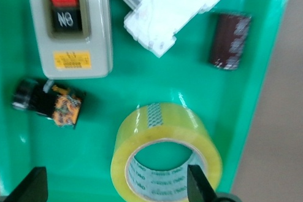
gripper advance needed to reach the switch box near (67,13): 3 centimeters
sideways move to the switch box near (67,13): left: 4 centimeters
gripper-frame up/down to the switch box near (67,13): up: 11 centimeters
